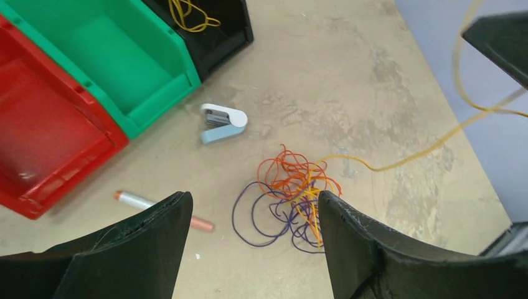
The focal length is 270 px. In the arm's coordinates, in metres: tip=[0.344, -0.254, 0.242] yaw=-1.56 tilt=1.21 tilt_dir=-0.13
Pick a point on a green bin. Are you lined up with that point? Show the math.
Green bin: at (105, 37)
Going straight down, the gripper lands at: (200, 228)
Gap right in the image ≈ -0.152 m
Gap up in the image ≈ 0.246 m
Image right, in the arm's axes = (cos(yaw), sin(yaw)) = (cos(-1.56), sin(-1.56)) = (0.011, -1.000)
Image up, in the arm's axes = (-sin(yaw), cos(yaw)) = (1.000, 0.011)
Move = gap right × image right + gap up × image up = -0.152 × (0.011, -1.000) + 0.246 × (1.000, 0.011) = (0.244, 0.155) m
Target = tip + move = (0.344, -0.254) + (0.244, 0.155) = (0.588, -0.099) m
Length of the move = √(0.244² + 0.155²) = 0.289 m
Lined up (within 0.02 m)? 0.289 ≥ 0.02, so no
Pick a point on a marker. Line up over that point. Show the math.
Marker: at (125, 197)
Going straight down, the gripper lands at: (200, 228)
Gap right in the image ≈ -0.092 m
Gap up in the image ≈ 0.031 m
Image right, in the arm's axes = (cos(yaw), sin(yaw)) = (cos(-1.56), sin(-1.56)) = (0.011, -1.000)
Image up, in the arm's axes = (-sin(yaw), cos(yaw)) = (1.000, 0.011)
Move = gap right × image right + gap up × image up = -0.092 × (0.011, -1.000) + 0.031 × (1.000, 0.011) = (0.030, 0.092) m
Target = tip + move = (0.344, -0.254) + (0.030, 0.092) = (0.374, -0.162) m
Length of the move = √(0.030² + 0.092²) = 0.097 m
Lined up before moving (within 0.02 m)? 0.097 ≥ 0.02, so no
